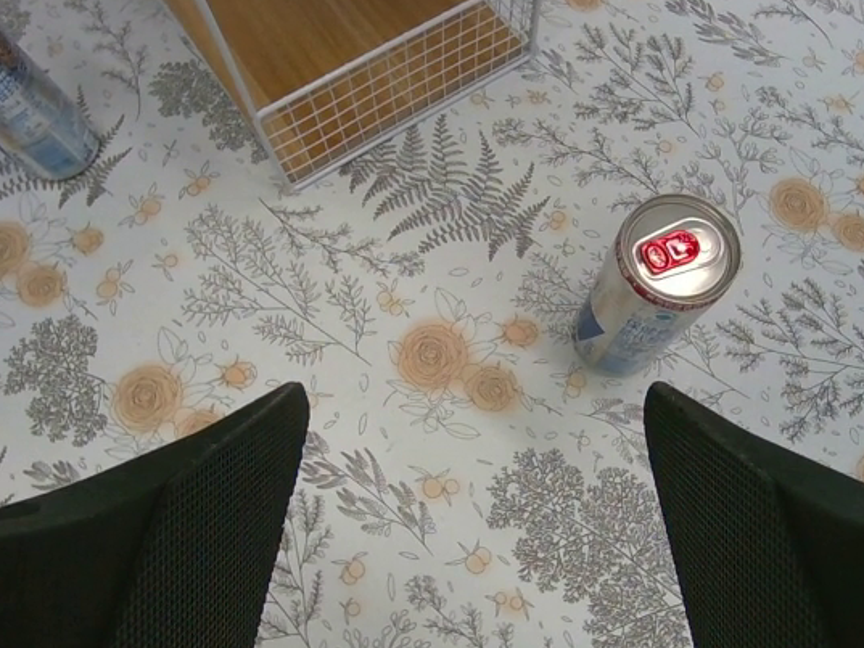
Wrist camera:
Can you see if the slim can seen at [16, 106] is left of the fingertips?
yes
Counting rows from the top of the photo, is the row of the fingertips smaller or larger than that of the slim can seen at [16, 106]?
larger
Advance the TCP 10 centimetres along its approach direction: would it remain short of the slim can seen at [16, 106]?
yes
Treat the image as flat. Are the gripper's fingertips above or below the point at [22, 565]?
above
